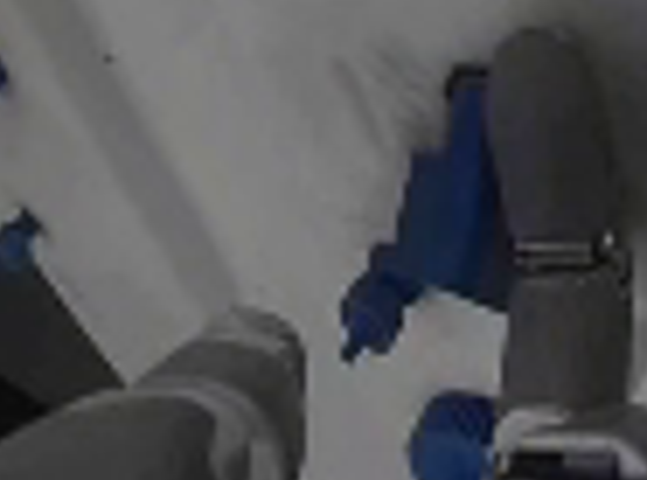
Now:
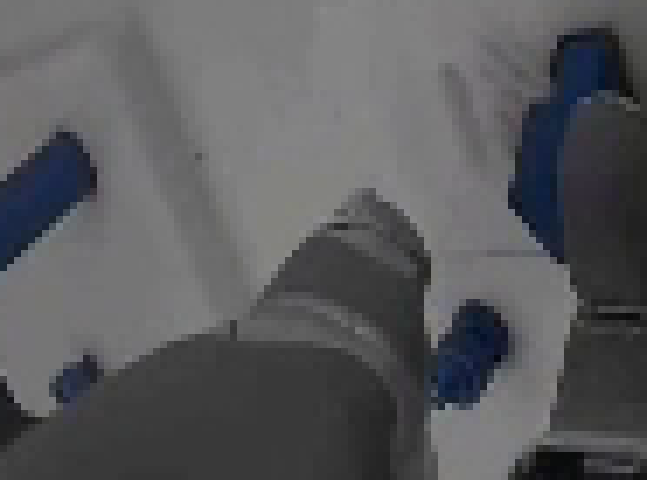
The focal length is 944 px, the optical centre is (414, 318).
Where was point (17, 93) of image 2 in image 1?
out of view
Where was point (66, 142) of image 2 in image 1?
out of view
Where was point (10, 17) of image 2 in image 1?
out of view
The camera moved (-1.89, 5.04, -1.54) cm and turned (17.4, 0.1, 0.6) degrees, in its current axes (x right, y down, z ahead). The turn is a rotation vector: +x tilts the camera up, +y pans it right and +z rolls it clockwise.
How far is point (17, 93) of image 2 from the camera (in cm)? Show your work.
Same point in image 1: out of view, so can't triangulate
Depth ≈ 24.4 cm
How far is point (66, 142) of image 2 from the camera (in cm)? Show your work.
Same point in image 1: out of view, so can't triangulate
Depth ≈ 23.5 cm
